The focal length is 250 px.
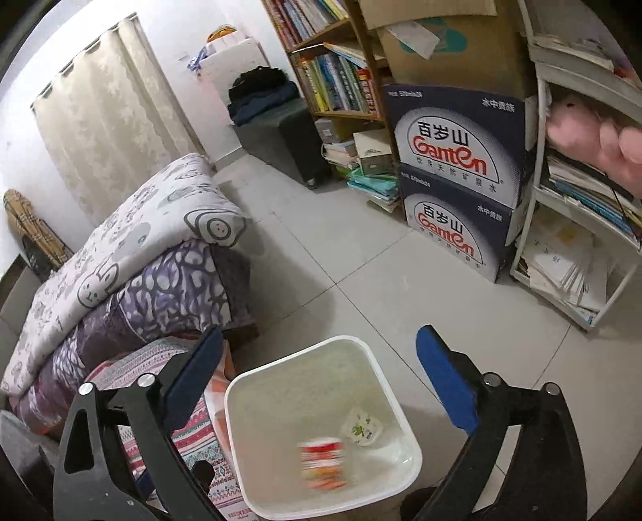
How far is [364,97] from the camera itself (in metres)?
0.622

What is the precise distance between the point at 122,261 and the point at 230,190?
1301 millimetres

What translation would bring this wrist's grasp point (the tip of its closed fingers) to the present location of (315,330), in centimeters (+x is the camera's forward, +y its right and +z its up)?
(53.7, -1.8, -15.0)

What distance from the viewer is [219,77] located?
1.339 metres

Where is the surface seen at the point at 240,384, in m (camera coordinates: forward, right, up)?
(0.324, -0.120, -0.183)

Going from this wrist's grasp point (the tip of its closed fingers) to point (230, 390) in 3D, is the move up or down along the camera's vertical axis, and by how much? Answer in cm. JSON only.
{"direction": "down", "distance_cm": 15.3}

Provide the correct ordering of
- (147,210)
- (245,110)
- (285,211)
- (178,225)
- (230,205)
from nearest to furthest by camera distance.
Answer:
(178,225), (230,205), (147,210), (285,211), (245,110)

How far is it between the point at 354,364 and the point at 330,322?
0.314 m

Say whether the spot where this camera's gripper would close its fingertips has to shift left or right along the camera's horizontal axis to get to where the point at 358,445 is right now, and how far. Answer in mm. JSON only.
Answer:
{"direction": "right", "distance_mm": 74}

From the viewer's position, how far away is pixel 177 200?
1.980 feet

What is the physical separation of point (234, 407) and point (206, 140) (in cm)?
241.0

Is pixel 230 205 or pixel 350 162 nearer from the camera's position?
pixel 230 205

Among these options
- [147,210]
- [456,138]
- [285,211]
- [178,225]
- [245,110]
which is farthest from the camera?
[245,110]

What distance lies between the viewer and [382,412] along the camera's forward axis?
419 millimetres

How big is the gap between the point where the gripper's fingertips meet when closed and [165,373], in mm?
82

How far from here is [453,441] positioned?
1.165 feet

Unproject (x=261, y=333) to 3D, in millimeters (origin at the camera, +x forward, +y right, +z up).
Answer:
(712, -181, -215)

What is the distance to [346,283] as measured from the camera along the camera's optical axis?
2.435 feet

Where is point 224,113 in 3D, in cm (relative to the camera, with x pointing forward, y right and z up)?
(166.9, -79.9, 123.3)

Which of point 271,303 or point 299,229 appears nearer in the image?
point 271,303

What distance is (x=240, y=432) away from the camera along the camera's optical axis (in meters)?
0.278

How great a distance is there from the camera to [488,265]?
539 mm

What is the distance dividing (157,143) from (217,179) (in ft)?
2.544

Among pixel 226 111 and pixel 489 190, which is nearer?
pixel 489 190

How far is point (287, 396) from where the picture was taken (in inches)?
15.16

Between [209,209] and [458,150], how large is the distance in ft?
1.928

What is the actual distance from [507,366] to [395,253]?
47.6 centimetres
